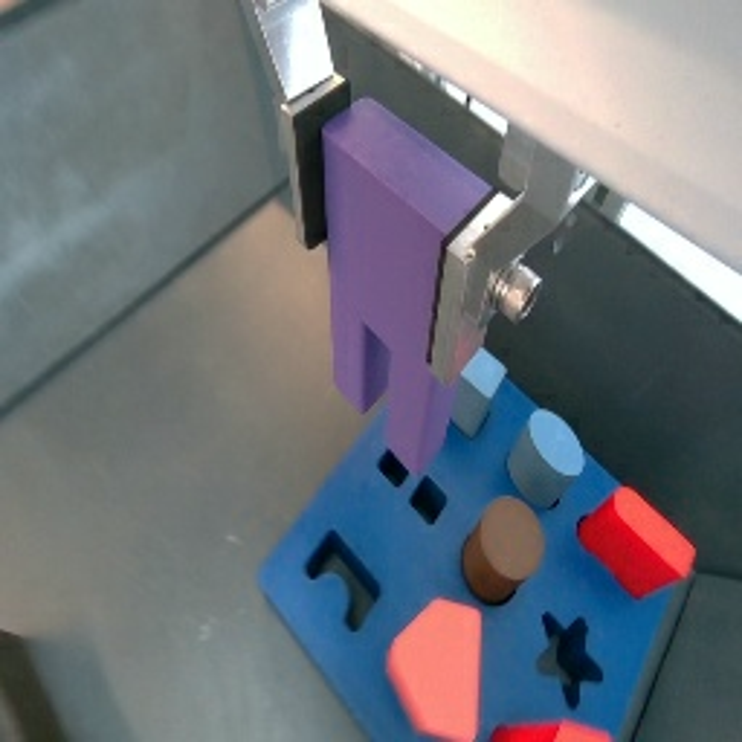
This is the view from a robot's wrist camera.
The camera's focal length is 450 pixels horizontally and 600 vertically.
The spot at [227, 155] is 37 mm above the table.
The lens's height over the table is 382 mm.
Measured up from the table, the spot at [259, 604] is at 0 mm.
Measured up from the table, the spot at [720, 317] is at 144 mm.
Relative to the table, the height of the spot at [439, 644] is 100 mm.
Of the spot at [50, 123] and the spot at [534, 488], the spot at [50, 123] is higher.
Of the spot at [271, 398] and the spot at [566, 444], the spot at [566, 444] is higher.
